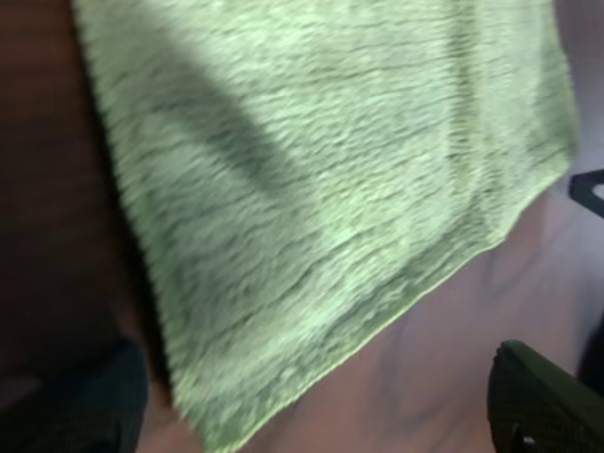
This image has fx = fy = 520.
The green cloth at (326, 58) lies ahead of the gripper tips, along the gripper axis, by 7.1 centimetres.
